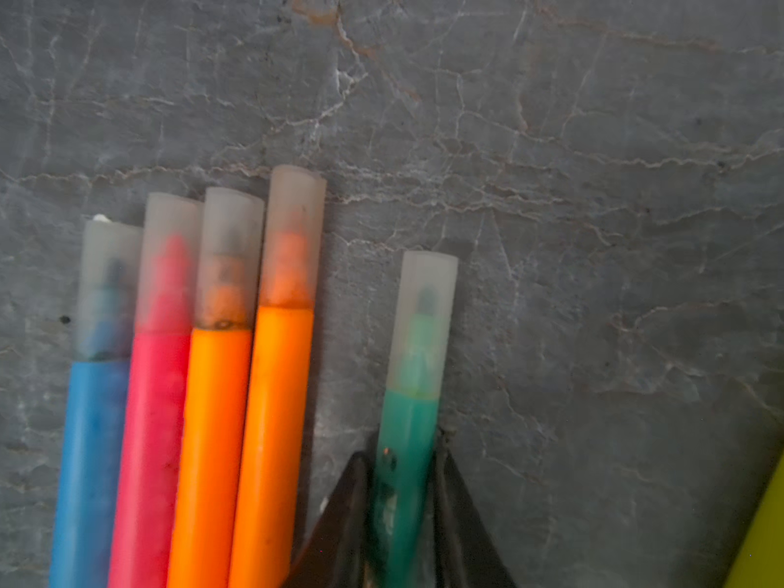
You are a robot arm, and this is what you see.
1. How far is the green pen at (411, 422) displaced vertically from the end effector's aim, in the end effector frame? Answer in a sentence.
I'd say 2 cm up.
